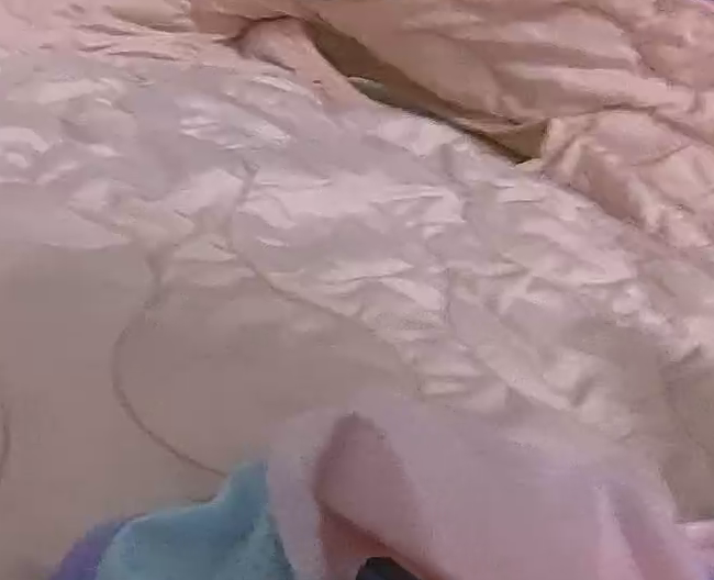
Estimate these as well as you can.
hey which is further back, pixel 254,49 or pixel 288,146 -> Pixel 254,49
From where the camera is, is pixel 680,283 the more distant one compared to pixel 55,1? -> Nope
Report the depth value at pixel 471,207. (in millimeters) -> Approximately 380 millimetres
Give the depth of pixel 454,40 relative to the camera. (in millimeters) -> Approximately 483 millimetres
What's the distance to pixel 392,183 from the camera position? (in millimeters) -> Approximately 376 millimetres
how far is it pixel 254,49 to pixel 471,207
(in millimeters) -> Approximately 215 millimetres
